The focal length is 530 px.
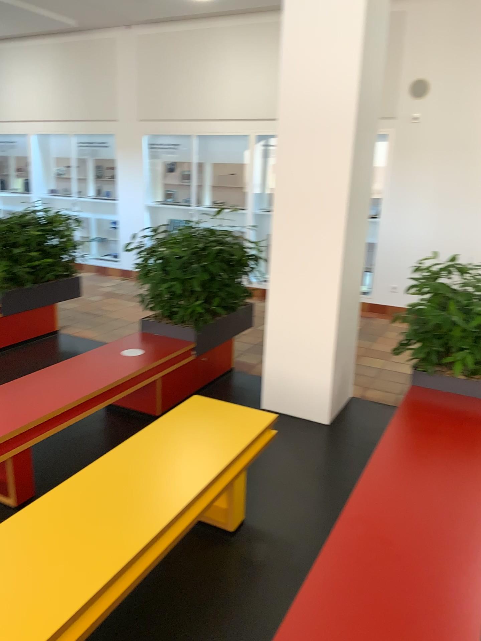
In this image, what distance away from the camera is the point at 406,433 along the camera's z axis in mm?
2578

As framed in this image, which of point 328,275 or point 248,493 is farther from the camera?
point 328,275

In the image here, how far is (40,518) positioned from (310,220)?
229cm

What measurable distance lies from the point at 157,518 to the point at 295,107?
8.16ft

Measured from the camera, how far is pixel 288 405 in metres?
3.73

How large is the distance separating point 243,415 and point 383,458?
72 cm

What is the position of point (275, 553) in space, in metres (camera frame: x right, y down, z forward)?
(0.16, 1.07, 2.37)

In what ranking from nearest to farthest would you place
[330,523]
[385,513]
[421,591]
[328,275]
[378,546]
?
[421,591] < [378,546] < [385,513] < [330,523] < [328,275]

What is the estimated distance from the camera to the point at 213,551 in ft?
7.76

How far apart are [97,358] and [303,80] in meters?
2.15

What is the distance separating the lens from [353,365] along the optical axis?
4.81 meters

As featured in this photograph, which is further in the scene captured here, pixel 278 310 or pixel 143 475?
pixel 278 310

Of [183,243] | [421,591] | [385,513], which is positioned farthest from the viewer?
[183,243]

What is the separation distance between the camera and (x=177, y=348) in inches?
149

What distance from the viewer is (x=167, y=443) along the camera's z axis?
2.39m

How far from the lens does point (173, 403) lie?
12.4 ft

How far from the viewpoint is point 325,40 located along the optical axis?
3080mm

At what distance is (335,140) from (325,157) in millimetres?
118

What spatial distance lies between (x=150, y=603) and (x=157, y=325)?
2231mm

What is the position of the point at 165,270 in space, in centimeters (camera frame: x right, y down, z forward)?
(-53, -31, 379)

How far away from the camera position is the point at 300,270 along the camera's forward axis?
3457 millimetres

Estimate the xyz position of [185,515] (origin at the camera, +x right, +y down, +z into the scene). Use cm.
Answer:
(-21, 78, 206)
